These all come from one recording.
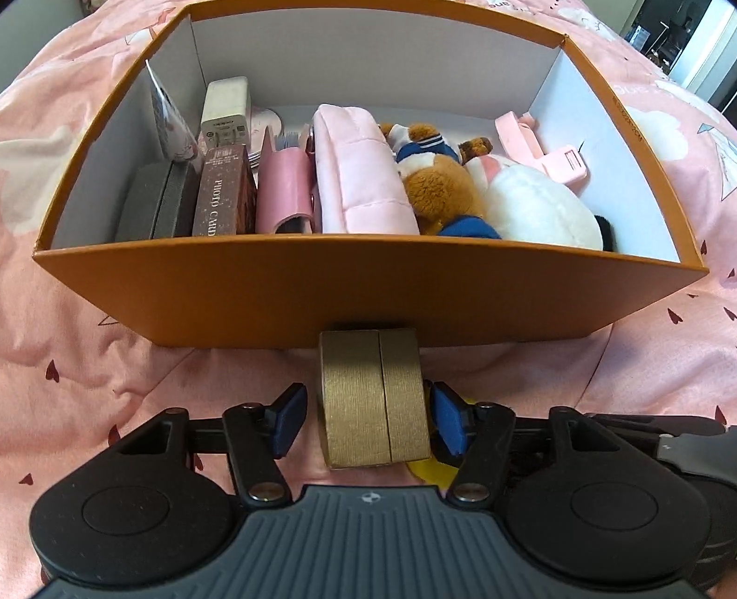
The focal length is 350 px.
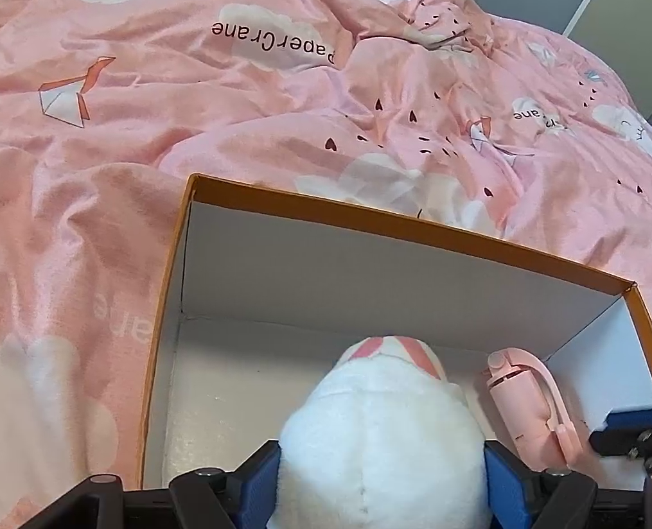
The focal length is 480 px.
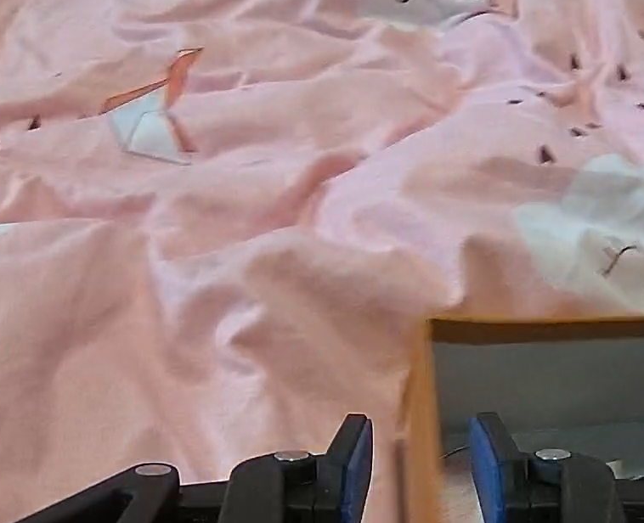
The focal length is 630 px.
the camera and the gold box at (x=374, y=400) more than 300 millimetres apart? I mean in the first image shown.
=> no
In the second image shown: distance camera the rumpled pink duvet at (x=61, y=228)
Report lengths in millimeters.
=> I'd say 275 millimetres.
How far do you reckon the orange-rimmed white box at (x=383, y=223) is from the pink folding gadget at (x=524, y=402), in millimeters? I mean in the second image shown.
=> Estimated: 157 millimetres.
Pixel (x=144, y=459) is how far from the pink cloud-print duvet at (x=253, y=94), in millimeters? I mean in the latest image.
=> About 288 millimetres, straight-line.
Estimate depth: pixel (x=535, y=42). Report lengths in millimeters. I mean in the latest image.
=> 497 millimetres from the camera.
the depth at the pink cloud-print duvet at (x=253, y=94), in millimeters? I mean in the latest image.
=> The pink cloud-print duvet at (x=253, y=94) sits about 453 millimetres away.
